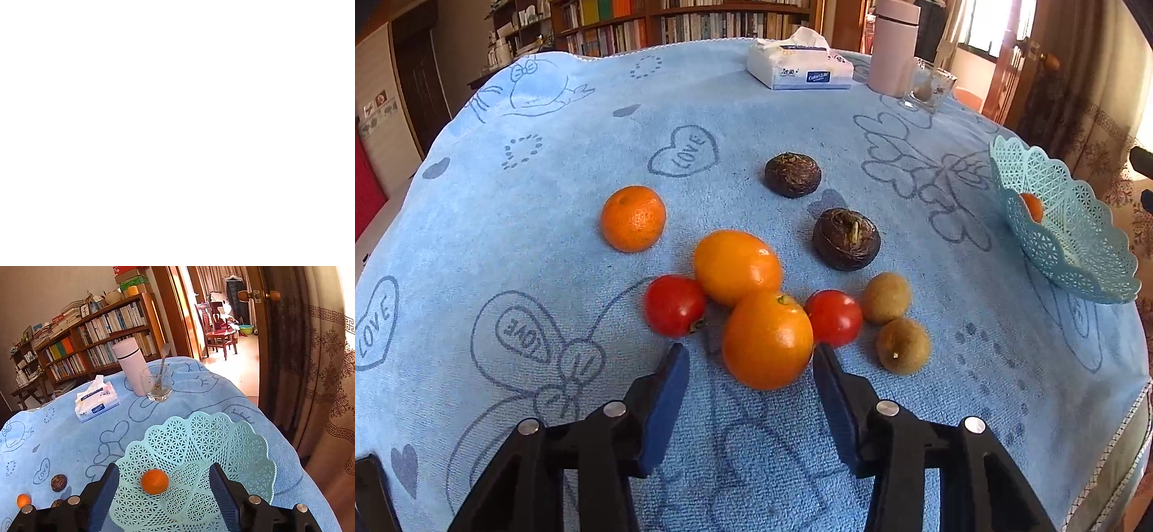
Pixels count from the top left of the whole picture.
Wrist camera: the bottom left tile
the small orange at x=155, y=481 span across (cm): 4.0
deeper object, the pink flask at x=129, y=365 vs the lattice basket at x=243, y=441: pink flask
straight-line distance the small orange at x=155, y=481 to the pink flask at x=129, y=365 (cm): 30.3
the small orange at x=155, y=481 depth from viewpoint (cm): 22.6
